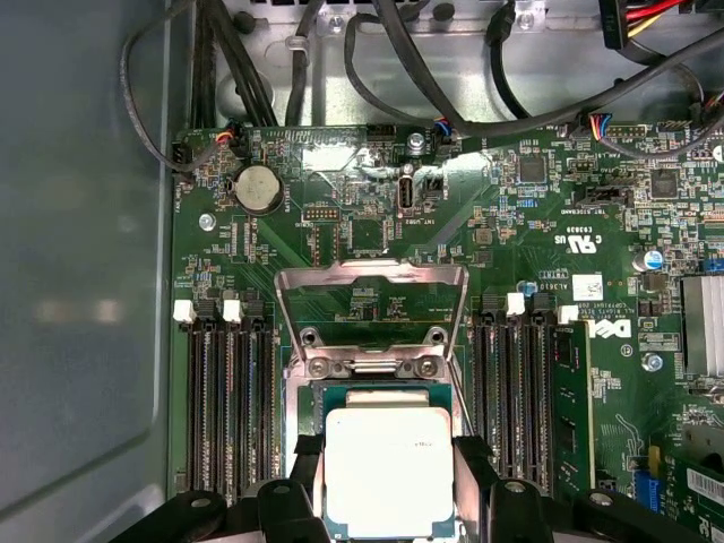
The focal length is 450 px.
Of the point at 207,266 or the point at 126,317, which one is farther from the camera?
the point at 207,266

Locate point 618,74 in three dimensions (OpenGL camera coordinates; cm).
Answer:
(12.5, 9.9, -21.6)

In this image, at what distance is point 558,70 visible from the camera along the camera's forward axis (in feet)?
0.709

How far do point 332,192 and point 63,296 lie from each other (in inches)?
4.38

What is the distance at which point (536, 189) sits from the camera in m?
0.199

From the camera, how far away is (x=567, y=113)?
191 mm

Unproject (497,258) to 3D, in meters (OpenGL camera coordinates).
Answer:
(0.060, 0.008, -0.197)

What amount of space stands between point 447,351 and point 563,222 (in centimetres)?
7.7

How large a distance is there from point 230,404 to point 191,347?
0.030 metres

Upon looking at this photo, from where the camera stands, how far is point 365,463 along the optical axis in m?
0.144

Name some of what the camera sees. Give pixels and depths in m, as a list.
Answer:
- cpu cover [373,270]: 0.195 m

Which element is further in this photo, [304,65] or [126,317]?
[304,65]

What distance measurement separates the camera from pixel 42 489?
0.126 m

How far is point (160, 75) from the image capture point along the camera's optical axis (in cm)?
19.5

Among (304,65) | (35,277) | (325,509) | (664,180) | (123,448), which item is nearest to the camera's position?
(35,277)

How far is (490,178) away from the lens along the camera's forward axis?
7.88 inches

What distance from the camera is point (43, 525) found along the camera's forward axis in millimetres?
126

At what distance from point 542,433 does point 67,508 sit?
175 mm
